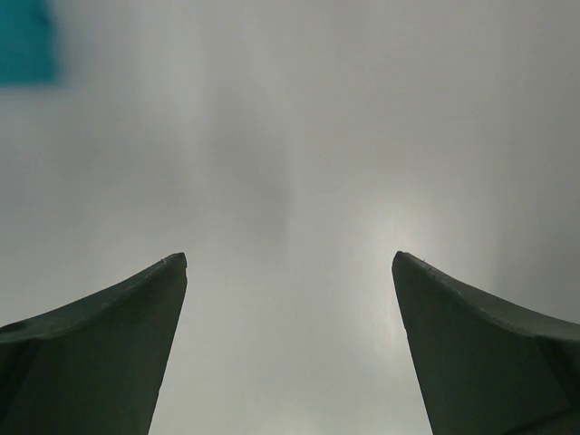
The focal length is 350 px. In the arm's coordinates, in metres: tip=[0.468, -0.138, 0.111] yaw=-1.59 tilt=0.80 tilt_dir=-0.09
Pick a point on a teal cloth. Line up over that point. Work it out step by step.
Teal cloth: at (27, 35)
Going straight down, the gripper lands at: (274, 233)
Gap right in the picture: about -0.149 m
Gap up in the picture: about 0.124 m
Picture right, in the arm's axes = (cos(yaw), sin(yaw)) = (cos(-1.59), sin(-1.59)) = (-0.019, -1.000)
Picture up, in the arm's axes = (-sin(yaw), cos(yaw)) = (1.000, -0.019)
Move = gap right * picture right + gap up * picture up = -0.149 * (-0.019, -1.000) + 0.124 * (1.000, -0.019) = (0.127, 0.147) m
New position = tip + move = (0.468, -0.138) + (0.127, 0.147) = (0.595, 0.009) m
Distance to move = sqrt(0.127^2 + 0.147^2) = 0.194 m
Lined up before moving (within 0.02 m)? 0.194 >= 0.02, so no
